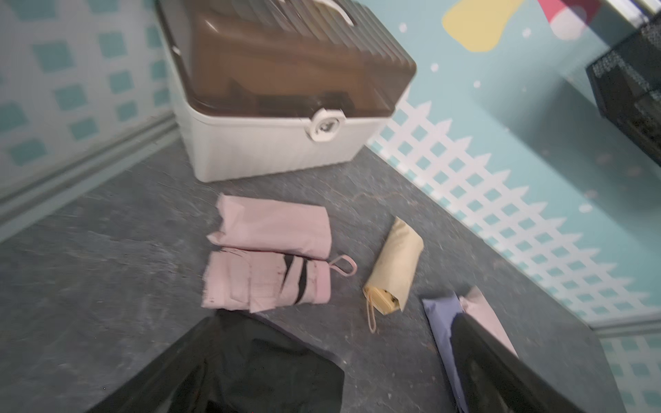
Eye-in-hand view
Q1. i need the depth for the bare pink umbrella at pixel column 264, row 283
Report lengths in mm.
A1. ~266 mm

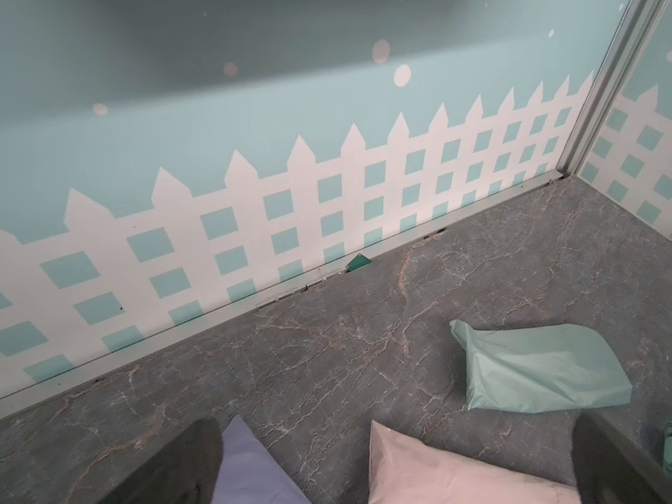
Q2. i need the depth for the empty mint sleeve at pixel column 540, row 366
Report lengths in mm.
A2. ~324 mm

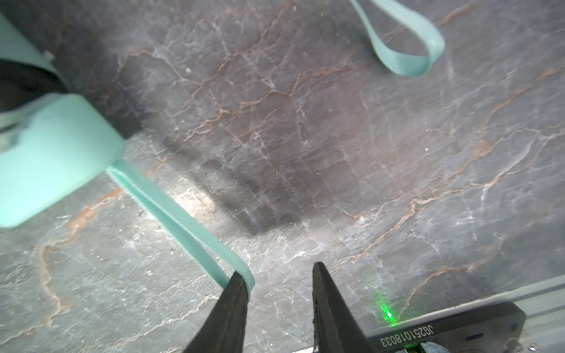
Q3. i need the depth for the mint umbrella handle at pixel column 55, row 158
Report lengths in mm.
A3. ~61 mm

